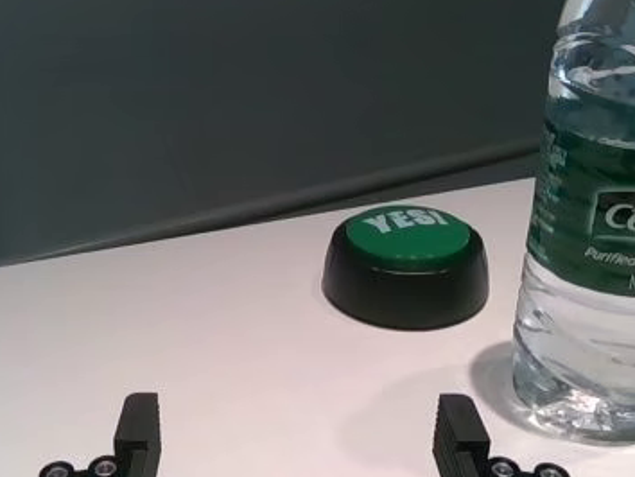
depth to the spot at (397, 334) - 0.343 m
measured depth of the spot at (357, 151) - 0.855 m
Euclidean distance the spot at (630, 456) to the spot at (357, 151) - 0.616 m
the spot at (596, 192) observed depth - 0.235 m
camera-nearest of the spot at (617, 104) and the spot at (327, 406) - the spot at (617, 104)
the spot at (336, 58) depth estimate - 0.789 m
